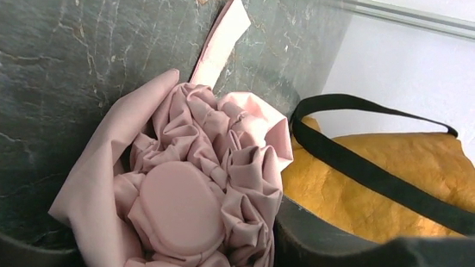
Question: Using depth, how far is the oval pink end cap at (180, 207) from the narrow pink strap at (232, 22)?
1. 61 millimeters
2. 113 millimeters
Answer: 2.

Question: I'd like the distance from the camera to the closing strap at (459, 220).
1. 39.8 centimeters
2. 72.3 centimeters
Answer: 1.

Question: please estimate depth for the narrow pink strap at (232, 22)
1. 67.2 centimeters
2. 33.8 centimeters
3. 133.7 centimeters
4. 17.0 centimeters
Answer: 4.

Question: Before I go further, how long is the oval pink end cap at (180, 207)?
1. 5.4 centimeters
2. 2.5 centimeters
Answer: 2.

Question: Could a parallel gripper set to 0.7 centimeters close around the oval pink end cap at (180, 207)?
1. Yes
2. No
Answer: 2.

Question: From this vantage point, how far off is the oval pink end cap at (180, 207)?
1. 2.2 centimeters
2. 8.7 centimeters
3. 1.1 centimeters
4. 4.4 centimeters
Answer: 2.

